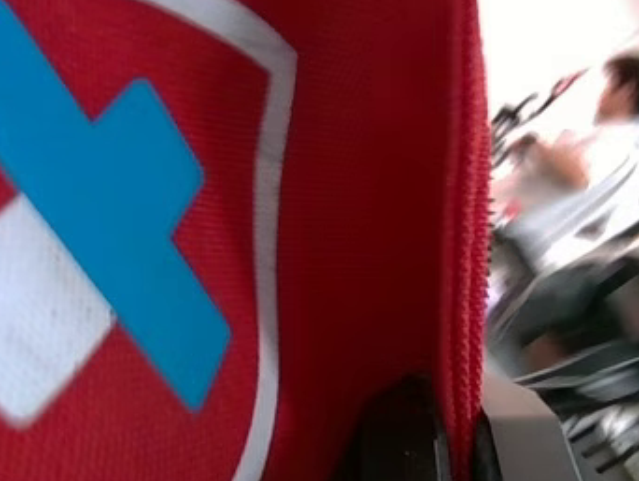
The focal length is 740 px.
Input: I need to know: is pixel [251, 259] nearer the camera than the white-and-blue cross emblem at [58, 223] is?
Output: Nope.
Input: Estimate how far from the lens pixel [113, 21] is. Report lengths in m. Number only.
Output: 0.095
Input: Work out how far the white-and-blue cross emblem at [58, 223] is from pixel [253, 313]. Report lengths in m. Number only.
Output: 0.029
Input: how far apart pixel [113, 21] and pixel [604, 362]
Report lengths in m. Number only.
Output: 0.192
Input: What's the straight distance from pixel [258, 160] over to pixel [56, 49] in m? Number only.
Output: 0.030
